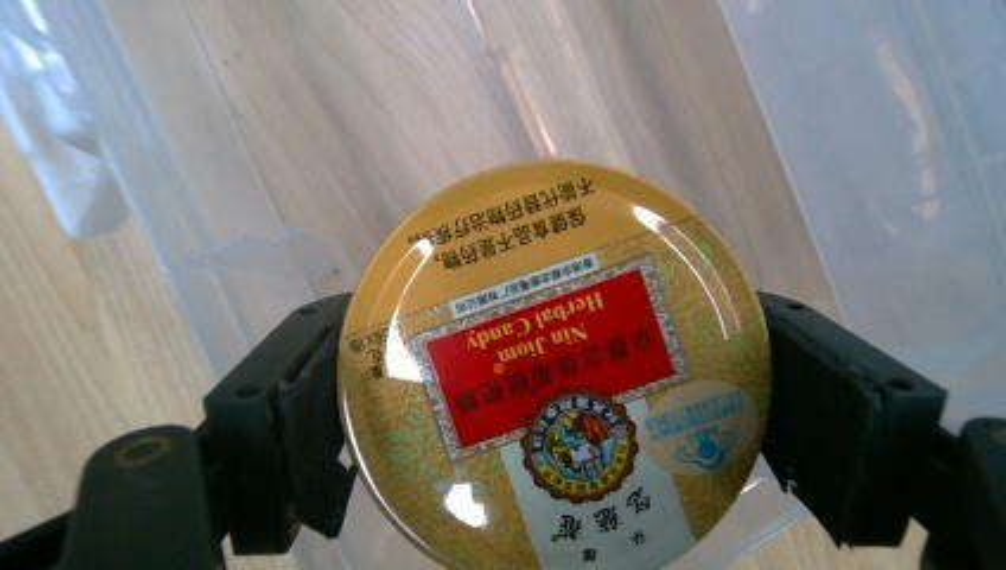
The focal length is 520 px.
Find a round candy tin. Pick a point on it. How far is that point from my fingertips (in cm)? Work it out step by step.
Where the fingertips would meet: at (542, 315), depth ~ 11.2 cm
Round candy tin: at (554, 350), depth ~ 7.8 cm
Ahead = object depth - fingertip depth = 7.8 - 11.2 = -3.4 cm
Right of the fingertips ~ -0.1 cm
Down from the fingertips ~ 0.3 cm
Total distance = sqrt(ahead**2 + right**2 + down**2) = sqrt((-3.4)**2 + (-0.1)**2 + 0.3**2) = 3.4 cm
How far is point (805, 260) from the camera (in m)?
0.229
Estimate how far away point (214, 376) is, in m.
0.184
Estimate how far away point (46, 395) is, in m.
0.174
